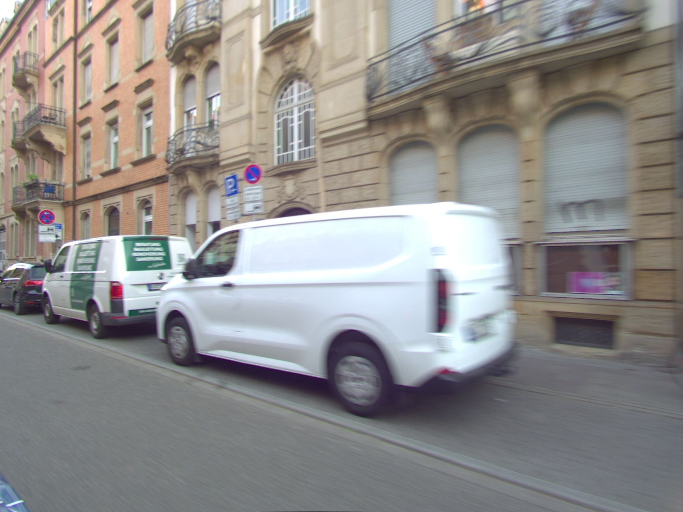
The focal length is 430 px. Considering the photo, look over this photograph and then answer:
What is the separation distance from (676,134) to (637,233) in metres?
1.28

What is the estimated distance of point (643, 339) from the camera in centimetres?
578

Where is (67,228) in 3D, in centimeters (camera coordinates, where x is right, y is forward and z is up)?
(-1294, 1939, 126)

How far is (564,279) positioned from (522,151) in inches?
82.1

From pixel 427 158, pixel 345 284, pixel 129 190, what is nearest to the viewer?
pixel 345 284

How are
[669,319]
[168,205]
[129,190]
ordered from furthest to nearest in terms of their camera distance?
[129,190] > [168,205] > [669,319]

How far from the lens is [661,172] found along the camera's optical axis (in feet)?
18.8

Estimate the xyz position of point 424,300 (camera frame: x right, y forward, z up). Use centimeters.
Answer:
(68, 354, -36)

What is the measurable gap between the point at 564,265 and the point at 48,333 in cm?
977

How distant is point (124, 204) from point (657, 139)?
15.9 m

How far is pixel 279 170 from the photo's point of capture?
33.5 feet

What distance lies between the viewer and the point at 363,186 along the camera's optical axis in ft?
28.4

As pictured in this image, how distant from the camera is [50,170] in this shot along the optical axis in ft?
69.2

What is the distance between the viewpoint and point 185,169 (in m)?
12.3

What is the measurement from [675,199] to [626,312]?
151 cm

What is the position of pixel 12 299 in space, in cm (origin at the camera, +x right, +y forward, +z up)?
(-939, 1165, -120)

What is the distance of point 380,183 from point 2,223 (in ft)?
101

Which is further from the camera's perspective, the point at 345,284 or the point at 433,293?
the point at 345,284

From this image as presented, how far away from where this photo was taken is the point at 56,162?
21189mm

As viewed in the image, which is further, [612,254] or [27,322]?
[27,322]

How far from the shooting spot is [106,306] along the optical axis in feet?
24.2

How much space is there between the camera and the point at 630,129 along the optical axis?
620cm

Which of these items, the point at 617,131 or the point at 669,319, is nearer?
the point at 669,319
